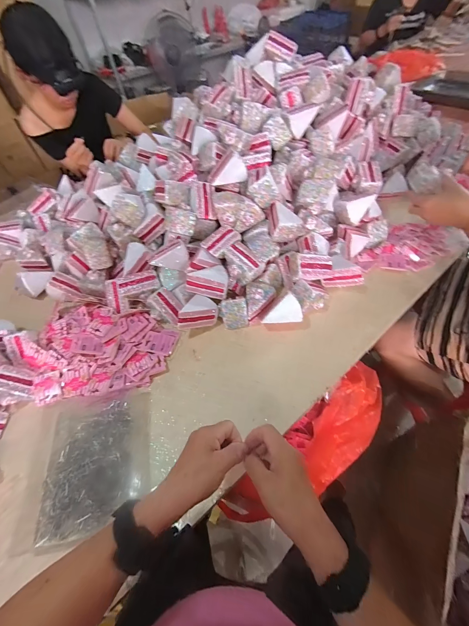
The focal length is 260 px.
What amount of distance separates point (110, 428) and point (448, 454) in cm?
86.2

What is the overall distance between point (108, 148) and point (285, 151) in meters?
0.753

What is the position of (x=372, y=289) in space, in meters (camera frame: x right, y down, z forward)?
(0.335, -0.057, 0.642)

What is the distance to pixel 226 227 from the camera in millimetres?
630

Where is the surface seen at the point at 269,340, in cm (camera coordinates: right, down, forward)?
(7.5, 5.9, 57.4)

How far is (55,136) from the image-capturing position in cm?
111.6

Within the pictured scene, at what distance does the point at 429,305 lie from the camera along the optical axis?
840 mm

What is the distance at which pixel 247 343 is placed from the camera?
0.578 m

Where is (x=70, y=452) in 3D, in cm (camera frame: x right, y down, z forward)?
(-29.4, 25.0, 47.4)

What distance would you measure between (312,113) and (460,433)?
94.0cm

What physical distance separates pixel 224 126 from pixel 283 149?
6.69 inches

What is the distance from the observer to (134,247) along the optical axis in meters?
0.630

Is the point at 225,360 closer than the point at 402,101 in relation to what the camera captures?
Yes

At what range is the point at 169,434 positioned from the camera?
1.614ft

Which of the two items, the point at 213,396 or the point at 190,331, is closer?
the point at 213,396

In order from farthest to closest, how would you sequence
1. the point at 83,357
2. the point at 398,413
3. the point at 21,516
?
the point at 398,413 → the point at 83,357 → the point at 21,516

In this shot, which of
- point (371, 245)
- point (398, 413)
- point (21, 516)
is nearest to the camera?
point (21, 516)

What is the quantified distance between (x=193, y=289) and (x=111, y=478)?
37.6cm

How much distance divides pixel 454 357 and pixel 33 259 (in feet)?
3.973

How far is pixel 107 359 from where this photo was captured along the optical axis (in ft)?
1.830

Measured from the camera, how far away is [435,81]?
61.11 inches

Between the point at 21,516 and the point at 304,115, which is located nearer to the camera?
the point at 21,516

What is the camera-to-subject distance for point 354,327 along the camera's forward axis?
1.951 ft
